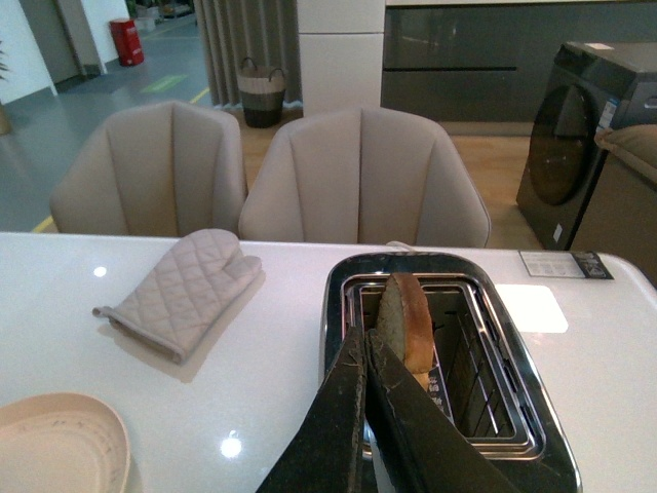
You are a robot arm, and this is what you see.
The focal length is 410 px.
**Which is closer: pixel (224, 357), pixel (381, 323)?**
pixel (381, 323)

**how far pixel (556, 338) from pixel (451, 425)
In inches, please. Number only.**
22.9

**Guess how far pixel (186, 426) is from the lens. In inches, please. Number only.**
18.1

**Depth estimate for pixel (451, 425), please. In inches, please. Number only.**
2.7

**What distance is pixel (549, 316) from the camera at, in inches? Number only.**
23.4

